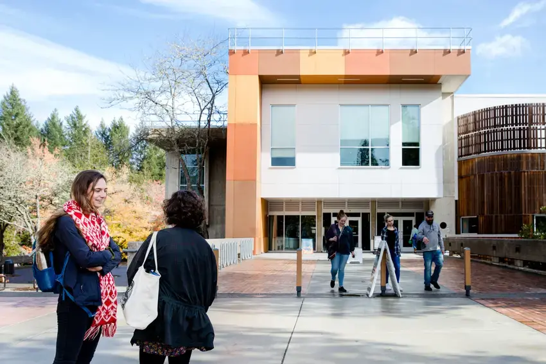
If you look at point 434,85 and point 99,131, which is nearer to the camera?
point 434,85

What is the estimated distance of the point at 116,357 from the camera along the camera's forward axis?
6.43m

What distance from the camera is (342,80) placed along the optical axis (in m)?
32.0

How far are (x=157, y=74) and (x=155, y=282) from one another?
33.2 m

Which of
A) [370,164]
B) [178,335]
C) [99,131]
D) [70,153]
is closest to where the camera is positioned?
[178,335]

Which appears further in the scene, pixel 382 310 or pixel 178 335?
pixel 382 310

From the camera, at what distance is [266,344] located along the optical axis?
7113mm

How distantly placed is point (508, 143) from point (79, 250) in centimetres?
3041

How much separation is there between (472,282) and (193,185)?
83.6 ft

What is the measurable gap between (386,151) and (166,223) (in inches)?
1156

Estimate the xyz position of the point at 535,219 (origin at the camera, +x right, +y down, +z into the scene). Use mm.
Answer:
(14242, 2022, 29922)

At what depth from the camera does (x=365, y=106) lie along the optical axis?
32.5 meters

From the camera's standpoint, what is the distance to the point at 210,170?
39.2m

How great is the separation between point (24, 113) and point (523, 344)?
207 ft

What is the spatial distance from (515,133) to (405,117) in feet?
19.9

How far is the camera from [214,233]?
38562 millimetres

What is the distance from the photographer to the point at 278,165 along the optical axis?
32.3 metres

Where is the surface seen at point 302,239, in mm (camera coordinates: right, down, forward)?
(1859, 3636, 35062)

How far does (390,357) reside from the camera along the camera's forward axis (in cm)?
630

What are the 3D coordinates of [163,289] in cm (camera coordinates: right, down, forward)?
(-71, 70, 357)

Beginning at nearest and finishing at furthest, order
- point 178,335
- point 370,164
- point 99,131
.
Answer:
point 178,335 < point 370,164 < point 99,131

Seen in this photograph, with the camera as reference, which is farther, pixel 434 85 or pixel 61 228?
pixel 434 85

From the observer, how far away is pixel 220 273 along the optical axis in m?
17.5
